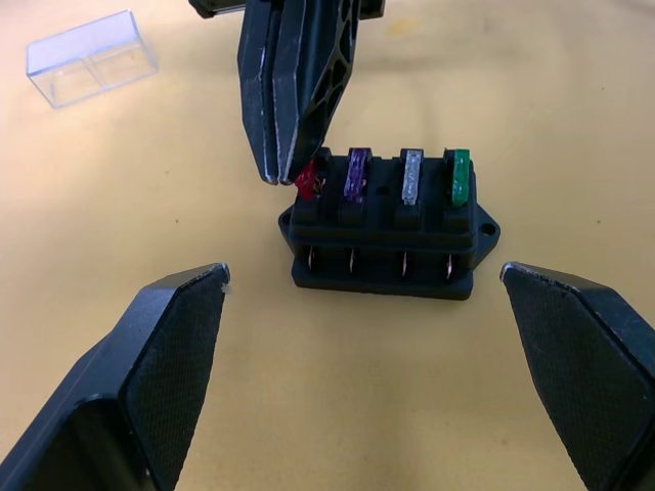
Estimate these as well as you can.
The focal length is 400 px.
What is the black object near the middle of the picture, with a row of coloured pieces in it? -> A fuse box
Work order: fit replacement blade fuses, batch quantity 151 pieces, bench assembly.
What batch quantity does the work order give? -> The work order gives a batch quantity of 151 pieces.
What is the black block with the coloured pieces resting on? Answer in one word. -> Table
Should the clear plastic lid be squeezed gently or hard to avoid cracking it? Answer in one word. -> Gently
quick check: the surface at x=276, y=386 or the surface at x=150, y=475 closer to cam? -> The surface at x=150, y=475
